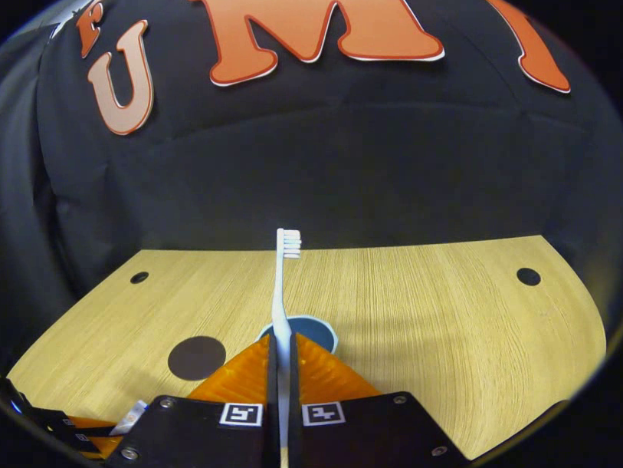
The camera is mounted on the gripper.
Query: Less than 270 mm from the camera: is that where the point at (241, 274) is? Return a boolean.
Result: False
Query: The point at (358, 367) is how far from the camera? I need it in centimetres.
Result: 24.3 cm.
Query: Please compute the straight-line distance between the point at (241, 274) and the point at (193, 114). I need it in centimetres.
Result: 35.4 cm.
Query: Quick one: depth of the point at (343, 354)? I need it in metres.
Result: 0.265 m.
